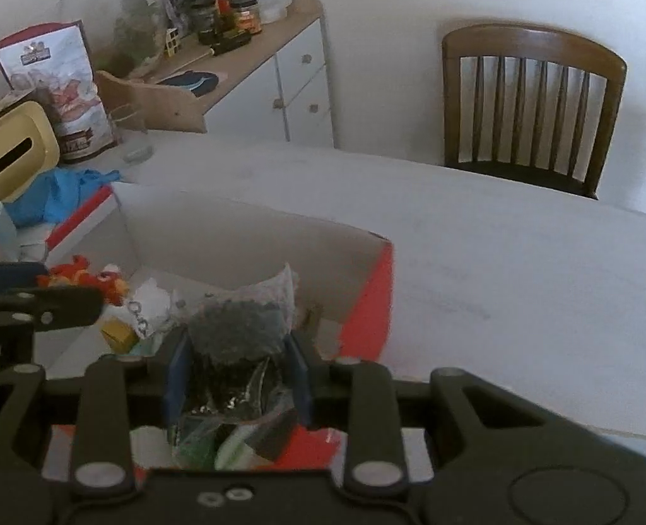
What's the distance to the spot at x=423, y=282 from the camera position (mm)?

Around 443 mm

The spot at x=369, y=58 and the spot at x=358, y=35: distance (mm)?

Around 68 mm

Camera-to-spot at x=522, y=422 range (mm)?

Around 77 mm

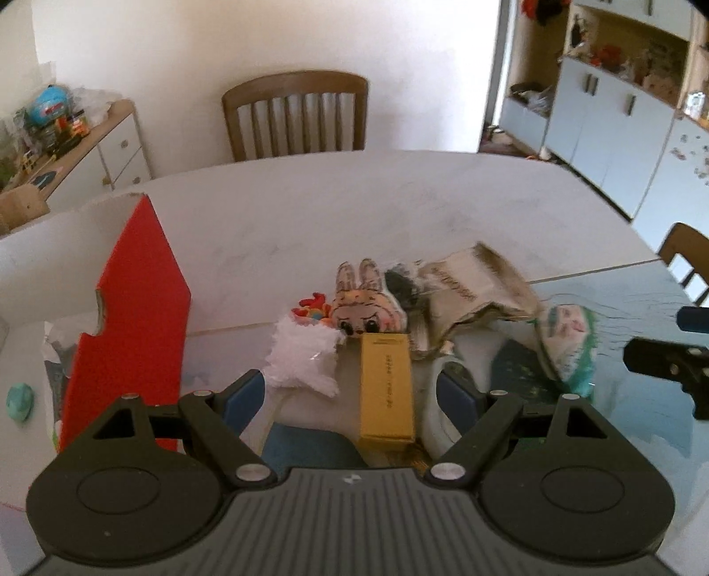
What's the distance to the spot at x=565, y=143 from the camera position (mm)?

Around 1867 mm

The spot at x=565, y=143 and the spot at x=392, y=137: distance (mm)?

Around 1675 mm

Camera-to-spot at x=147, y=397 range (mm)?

Around 162 mm

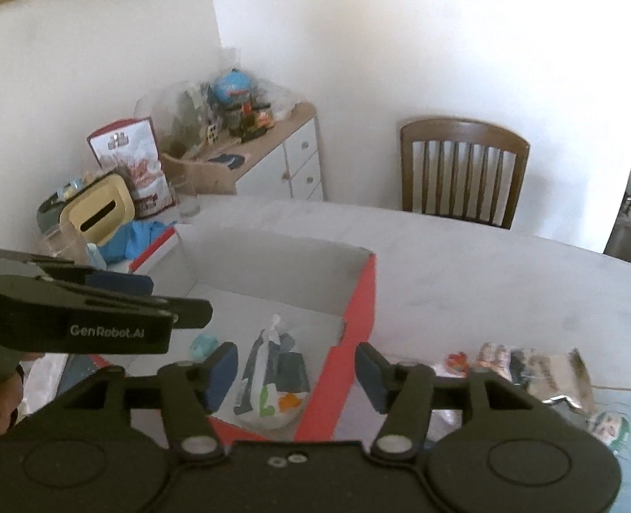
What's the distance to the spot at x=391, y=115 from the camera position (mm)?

Around 1084 mm

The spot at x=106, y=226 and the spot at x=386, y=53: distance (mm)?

Around 985 mm

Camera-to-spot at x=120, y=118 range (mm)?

Around 735 mm

